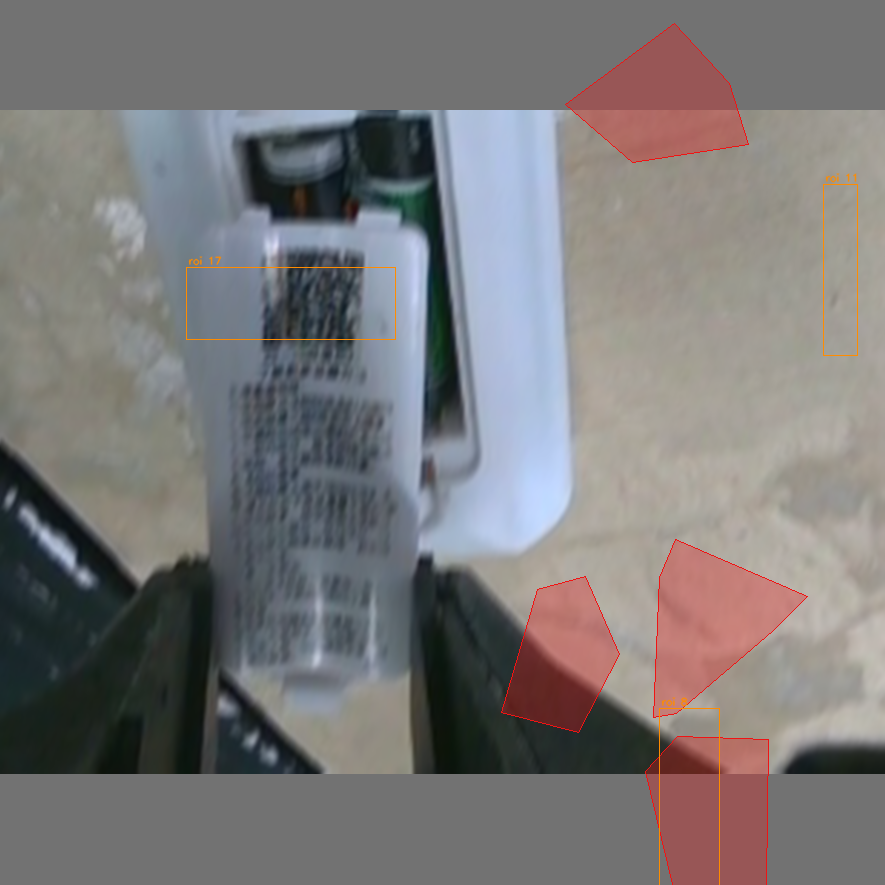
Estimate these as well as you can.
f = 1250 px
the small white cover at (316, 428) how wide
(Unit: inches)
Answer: 0.9
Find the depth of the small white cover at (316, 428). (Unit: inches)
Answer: 5.3
